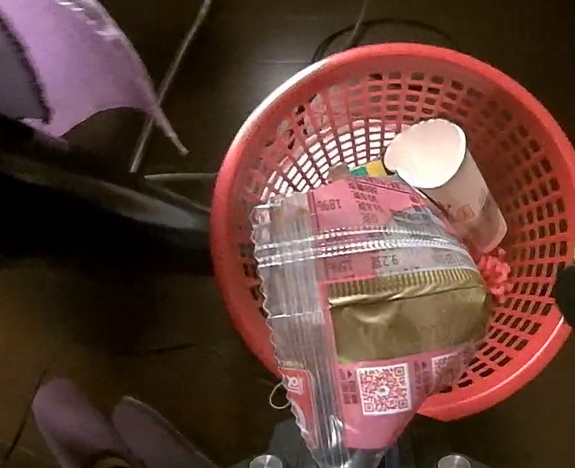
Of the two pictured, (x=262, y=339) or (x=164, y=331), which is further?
(x=164, y=331)

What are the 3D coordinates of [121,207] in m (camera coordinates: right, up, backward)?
(-0.104, 0.018, -0.244)

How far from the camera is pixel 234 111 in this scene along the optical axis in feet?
2.26

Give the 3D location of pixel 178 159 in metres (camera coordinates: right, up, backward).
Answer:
(-0.189, 0.130, -0.696)

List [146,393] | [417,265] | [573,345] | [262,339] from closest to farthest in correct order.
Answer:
[417,265]
[262,339]
[573,345]
[146,393]

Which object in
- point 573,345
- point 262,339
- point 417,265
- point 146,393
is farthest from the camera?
point 146,393

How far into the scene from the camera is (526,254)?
0.787 feet

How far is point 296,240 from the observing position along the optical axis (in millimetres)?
66

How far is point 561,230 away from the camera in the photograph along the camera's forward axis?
0.21 metres

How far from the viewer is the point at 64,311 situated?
0.70m

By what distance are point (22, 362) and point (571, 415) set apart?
3.422 ft

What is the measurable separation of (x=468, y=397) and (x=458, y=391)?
0.01 meters

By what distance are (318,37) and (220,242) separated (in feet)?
1.95

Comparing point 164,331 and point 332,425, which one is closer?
point 332,425

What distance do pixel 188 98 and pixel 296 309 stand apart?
0.72m

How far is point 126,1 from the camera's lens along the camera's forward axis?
789 mm

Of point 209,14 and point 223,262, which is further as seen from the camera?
point 209,14

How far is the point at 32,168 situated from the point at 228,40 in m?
0.64

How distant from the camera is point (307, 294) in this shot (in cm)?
6.6

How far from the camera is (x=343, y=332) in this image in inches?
2.54

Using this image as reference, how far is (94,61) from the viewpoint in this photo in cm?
13.2

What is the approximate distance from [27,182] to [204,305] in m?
0.51

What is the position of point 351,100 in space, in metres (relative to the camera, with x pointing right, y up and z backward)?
(0.037, 0.083, -0.247)
